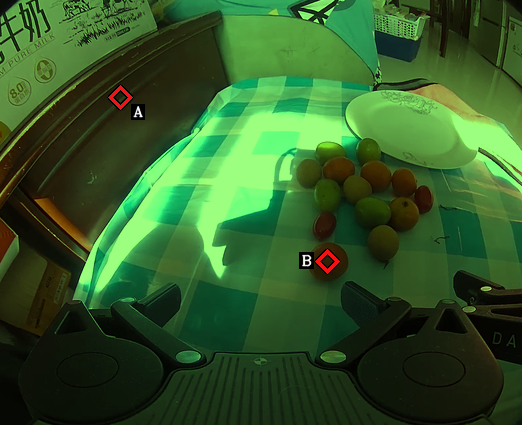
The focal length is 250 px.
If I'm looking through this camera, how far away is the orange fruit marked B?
Around 7.1 inches.
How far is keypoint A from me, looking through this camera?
That's 9.4 inches.
